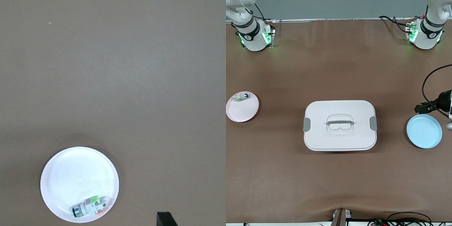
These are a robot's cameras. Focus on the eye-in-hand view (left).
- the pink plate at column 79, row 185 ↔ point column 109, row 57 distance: 311 mm
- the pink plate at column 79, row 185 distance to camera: 638 mm
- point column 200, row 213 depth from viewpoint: 672 mm
